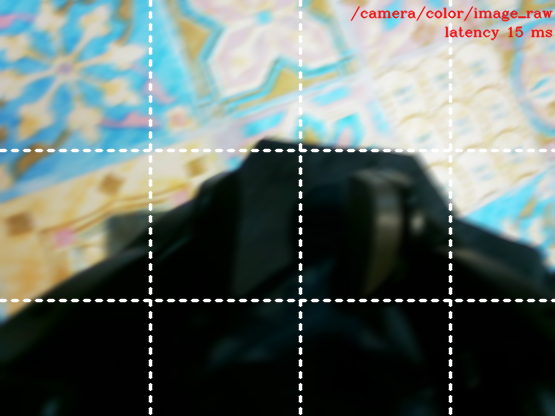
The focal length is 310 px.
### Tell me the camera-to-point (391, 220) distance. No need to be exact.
8 centimeters

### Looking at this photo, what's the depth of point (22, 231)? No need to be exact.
13 centimeters

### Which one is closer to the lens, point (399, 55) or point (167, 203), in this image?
point (167, 203)

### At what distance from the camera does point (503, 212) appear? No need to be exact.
16 centimeters

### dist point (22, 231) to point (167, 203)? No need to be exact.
5 centimeters

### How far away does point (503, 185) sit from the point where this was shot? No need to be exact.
16 centimeters

